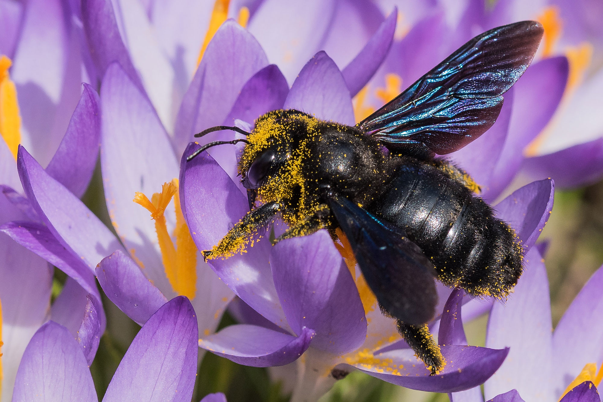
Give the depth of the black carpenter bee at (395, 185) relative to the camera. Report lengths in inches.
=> Roughly 3.1 in.
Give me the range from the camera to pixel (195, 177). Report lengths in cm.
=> Somewhere near 7.9 cm.
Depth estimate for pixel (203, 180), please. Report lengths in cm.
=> Looks like 8.0 cm.
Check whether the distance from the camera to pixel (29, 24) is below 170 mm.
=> yes
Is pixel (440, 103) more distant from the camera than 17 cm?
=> no
